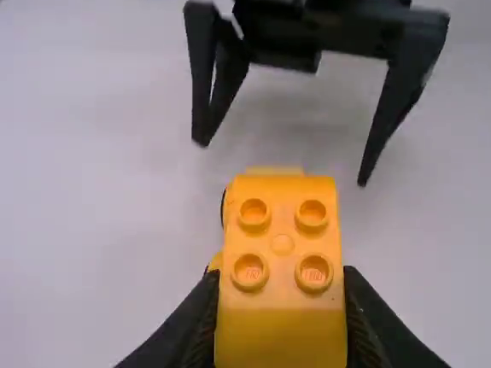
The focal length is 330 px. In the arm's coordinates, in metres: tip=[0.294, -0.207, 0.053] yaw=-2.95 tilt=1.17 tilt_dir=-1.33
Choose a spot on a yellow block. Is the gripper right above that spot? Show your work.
Yellow block: at (282, 301)
Where the gripper would land: (282, 287)
Gap right in the picture: about 0.001 m
Gap up in the picture: about -0.007 m
Picture right, in the arm's axes = (cos(yaw), sin(yaw)) = (cos(-2.95), sin(-2.95)) = (-0.982, -0.190)
Picture up, in the arm's axes = (-sin(yaw), cos(yaw)) = (0.190, -0.982)
Move = gap right * picture right + gap up * picture up = 0.001 * (-0.982, -0.190) + (-0.007) * (0.190, -0.982) = (-0.002, 0.007) m
New position = tip + move = (0.294, -0.207) + (-0.002, 0.007) = (0.292, -0.200) m
Length of the move = sqrt((-0.002)^2 + 0.007^2) = 0.007 m
Lined up (within 0.02 m)? 0.007 < 0.02, so yes
